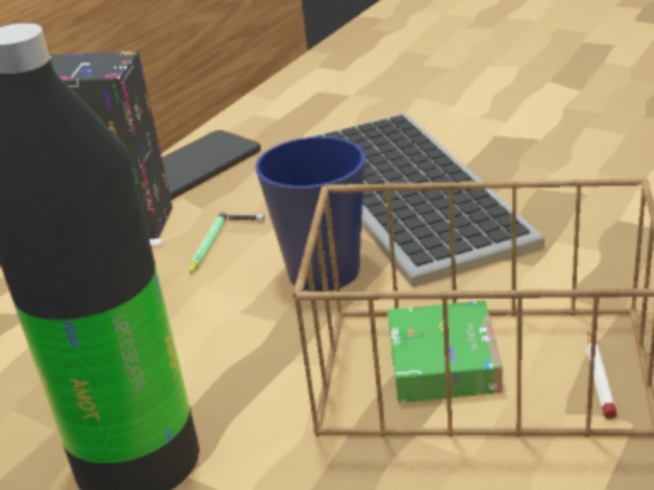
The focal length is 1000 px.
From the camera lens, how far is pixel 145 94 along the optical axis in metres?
0.94

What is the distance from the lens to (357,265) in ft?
2.86

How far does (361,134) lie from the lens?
108.0 cm

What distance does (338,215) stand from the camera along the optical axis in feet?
2.69

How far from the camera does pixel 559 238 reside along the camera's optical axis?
89.8 cm

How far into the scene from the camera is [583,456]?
2.178 ft

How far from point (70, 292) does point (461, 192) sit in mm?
470

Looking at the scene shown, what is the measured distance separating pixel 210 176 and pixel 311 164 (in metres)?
0.21

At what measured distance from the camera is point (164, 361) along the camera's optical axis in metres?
0.64

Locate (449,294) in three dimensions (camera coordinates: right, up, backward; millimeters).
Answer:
(78, -31, -629)

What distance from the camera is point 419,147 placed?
41.11 inches

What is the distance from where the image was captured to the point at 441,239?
0.89 meters

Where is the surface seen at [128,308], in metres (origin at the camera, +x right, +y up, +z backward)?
(-0.118, -0.038, -0.603)

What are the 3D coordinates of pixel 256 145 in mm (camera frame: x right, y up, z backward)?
(-75, 107, -1099)
